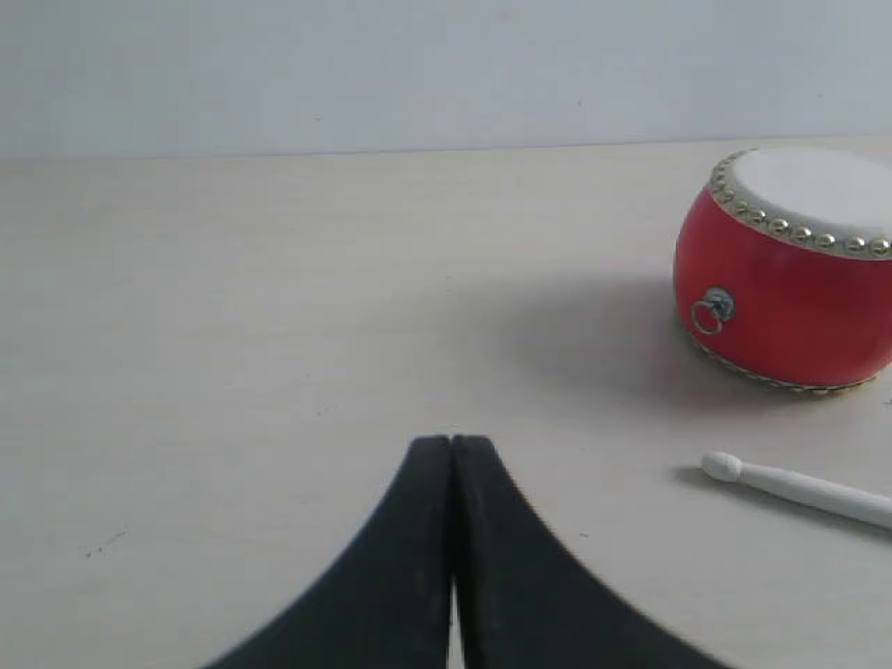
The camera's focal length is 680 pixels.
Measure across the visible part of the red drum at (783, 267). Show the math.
Real span ≈ 13.7 cm
Opposite edges: (783, 148), (783, 385)
Span in pixels = 385 − 148 = 237 px
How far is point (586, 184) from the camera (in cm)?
61.1
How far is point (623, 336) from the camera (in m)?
0.432
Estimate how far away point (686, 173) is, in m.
0.630
